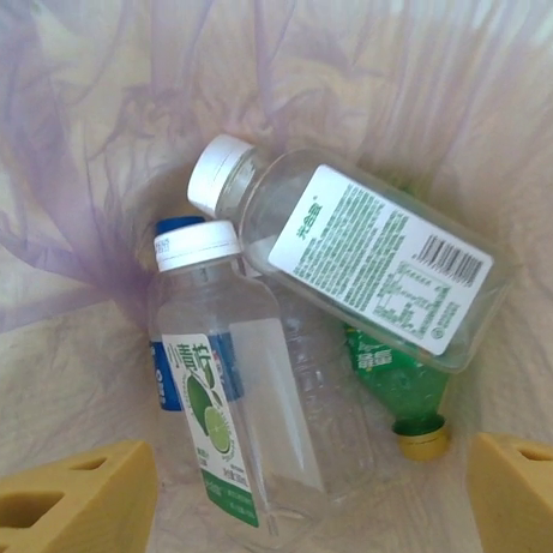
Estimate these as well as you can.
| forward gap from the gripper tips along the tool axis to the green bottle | 149 mm |
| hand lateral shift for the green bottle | Right by 59 mm |
